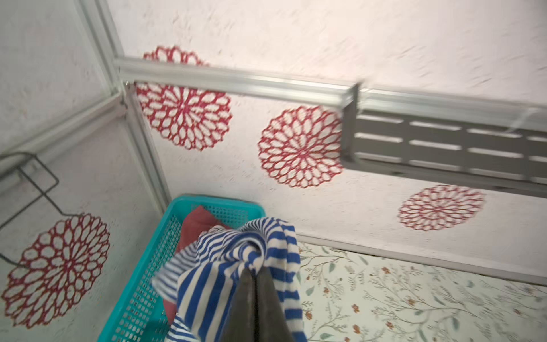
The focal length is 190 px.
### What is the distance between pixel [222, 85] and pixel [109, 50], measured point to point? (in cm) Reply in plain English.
Approximately 19.1 cm.

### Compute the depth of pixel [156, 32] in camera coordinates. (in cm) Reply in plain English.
It's roughly 31.3 cm from the lens.

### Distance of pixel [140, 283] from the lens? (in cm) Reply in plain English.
Close to 39.0 cm.

